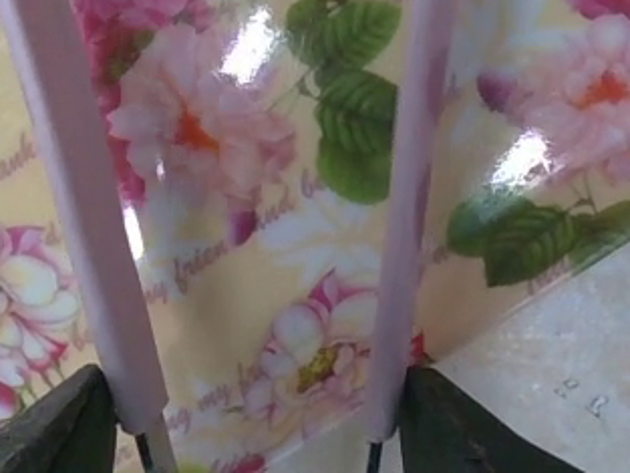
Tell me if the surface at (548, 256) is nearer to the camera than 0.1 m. no
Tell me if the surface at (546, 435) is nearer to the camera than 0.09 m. no
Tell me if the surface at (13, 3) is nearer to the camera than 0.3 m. yes
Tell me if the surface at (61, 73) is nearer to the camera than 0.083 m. no
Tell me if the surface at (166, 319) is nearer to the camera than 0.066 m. no
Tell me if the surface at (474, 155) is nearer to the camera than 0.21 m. yes
